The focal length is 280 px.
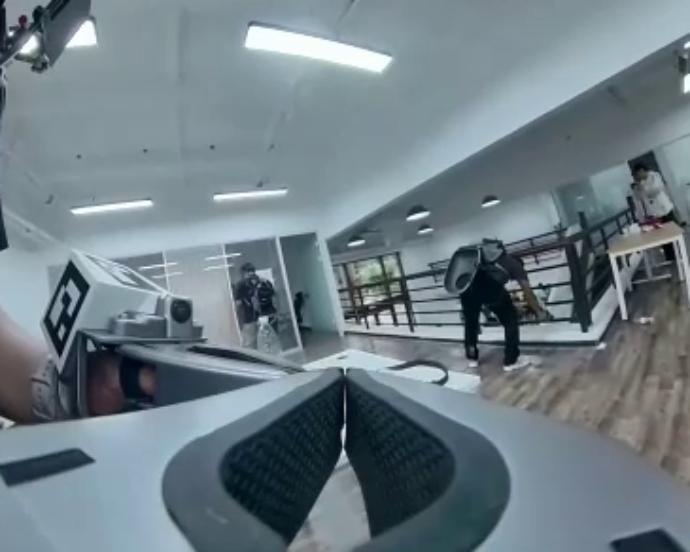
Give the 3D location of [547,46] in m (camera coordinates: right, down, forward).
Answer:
(1.832, -1.961, 1.725)

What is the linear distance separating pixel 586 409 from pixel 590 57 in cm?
261.6

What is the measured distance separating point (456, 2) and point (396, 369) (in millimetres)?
3208

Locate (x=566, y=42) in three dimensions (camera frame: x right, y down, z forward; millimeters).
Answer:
(1927, -1906, 1579)

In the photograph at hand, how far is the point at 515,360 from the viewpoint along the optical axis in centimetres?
250.7

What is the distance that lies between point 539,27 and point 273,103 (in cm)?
303.0

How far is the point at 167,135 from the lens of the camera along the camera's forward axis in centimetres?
313.8

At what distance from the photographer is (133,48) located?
1.78m

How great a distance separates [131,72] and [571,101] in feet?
13.80

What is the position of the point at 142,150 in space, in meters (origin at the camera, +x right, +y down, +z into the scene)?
(-2.848, -1.662, 3.257)

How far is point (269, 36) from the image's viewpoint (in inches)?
57.42

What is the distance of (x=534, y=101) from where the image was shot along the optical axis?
6.654 feet

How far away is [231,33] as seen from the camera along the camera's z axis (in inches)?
78.09

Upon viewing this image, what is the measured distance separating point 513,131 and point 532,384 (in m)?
2.25

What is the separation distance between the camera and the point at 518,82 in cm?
208.0

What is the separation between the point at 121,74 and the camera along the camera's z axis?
2.02 metres

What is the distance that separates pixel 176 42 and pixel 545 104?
3471 mm

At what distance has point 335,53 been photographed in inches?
68.18
